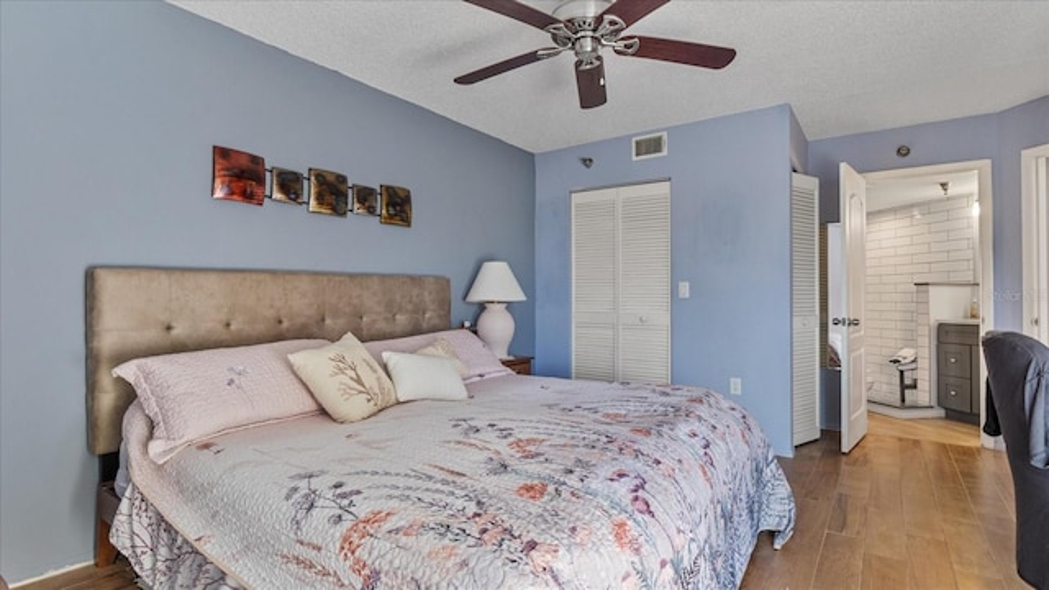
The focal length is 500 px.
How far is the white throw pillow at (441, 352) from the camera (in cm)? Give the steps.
Edges: (415, 351), (466, 376)
True size ≈ 30.5 cm
Size in the image = √((466 − 415)² + (376 − 351)²) = 57 px
Distance from the camera = focal length × true size / size in the image = 500 × 30.5 / 57 = 267.5 cm
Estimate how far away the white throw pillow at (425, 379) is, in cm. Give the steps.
Edges: (386, 371), (463, 369)
True size ≈ 35.0 cm
Size in the image = √((463 − 386)² + (371 − 369)²) = 77 px
Distance from the camera = focal length × true size / size in the image = 500 × 35.0 / 77 = 227.3 cm
